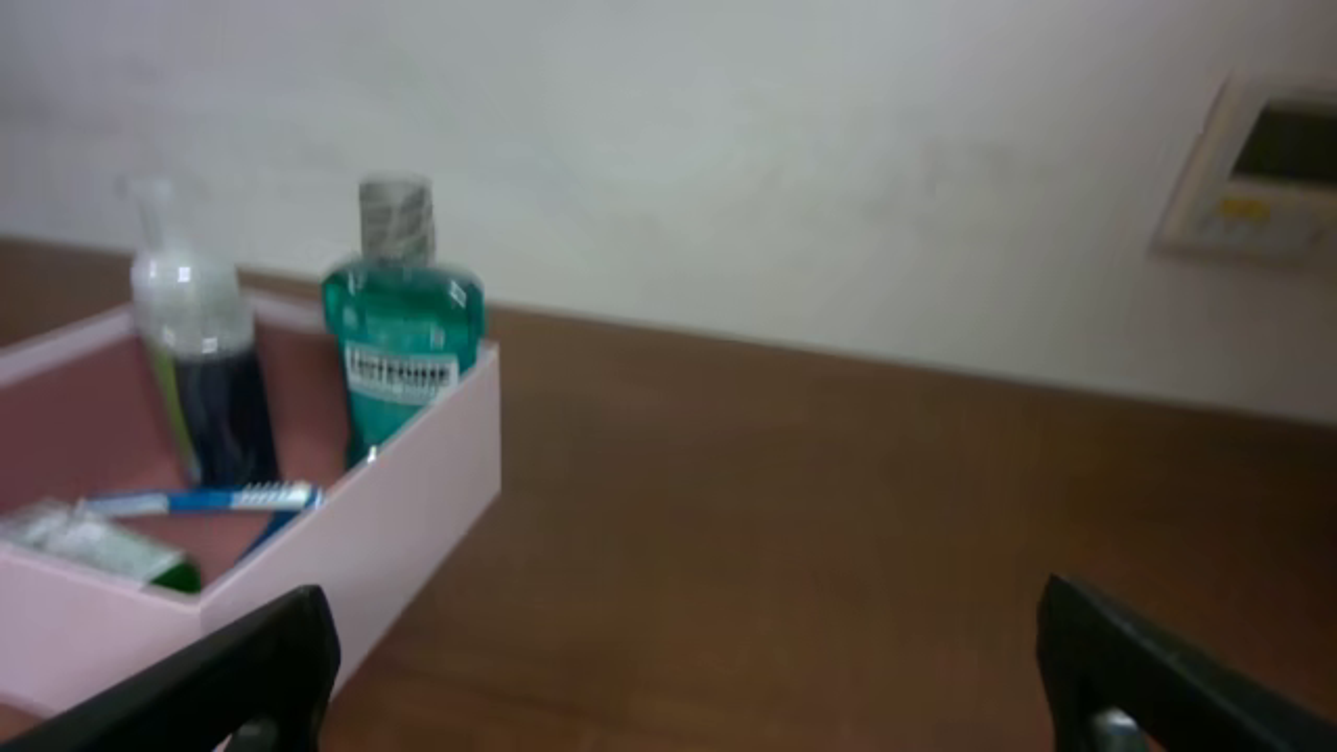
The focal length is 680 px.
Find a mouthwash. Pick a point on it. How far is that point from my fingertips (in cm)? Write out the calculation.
Where the fingertips would meet: pixel (661, 622), depth ≈ 9.5 cm
Mouthwash: pixel (402, 333), depth ≈ 32.1 cm
Forward = object depth - fingertip depth = 32.1 - 9.5 = 22.6 cm
Right of the fingertips ≈ -12.3 cm
Down from the fingertips ≈ -5.4 cm
Distance = sqrt(forward^2 + right^2 + down^2) = sqrt(22.6^2 + (-12.3)^2 + (-5.4)^2) = 26.3 cm
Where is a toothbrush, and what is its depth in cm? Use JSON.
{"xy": [199, 502], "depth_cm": 34.3}
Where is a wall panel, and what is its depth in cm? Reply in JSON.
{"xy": [1264, 155], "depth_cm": 50.0}
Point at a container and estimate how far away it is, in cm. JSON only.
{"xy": [397, 502], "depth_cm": 28.7}
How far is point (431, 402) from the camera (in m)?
0.338
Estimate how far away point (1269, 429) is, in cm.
57.1
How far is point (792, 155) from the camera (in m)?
0.555
